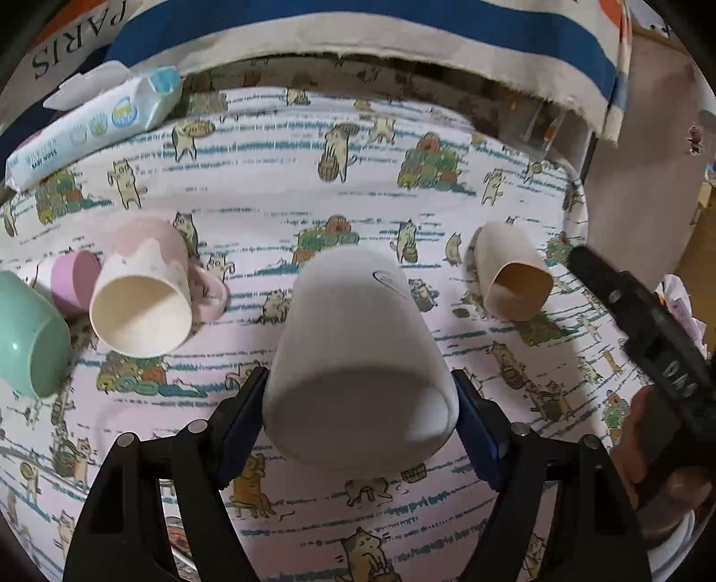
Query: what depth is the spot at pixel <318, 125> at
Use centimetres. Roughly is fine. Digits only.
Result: 20
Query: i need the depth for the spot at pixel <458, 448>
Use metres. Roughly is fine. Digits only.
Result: 0.16
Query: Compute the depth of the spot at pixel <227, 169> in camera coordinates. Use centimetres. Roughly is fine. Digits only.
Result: 20
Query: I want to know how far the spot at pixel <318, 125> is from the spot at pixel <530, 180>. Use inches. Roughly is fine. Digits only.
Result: 11
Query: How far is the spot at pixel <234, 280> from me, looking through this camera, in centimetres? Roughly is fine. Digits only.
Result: 25
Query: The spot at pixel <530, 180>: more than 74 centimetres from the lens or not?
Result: no
